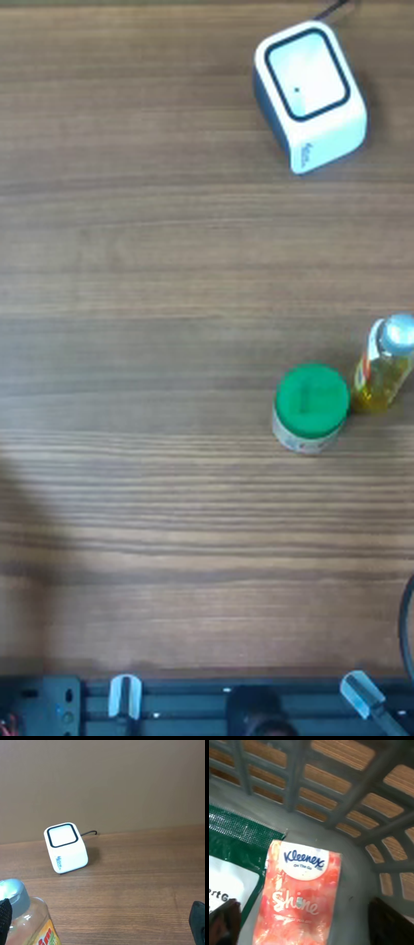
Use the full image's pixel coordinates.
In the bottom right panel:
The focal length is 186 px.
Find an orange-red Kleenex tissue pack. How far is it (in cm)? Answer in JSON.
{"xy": [300, 891], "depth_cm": 12.8}
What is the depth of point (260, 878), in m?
0.15
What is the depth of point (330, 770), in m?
0.09
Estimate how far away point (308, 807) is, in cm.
13.1
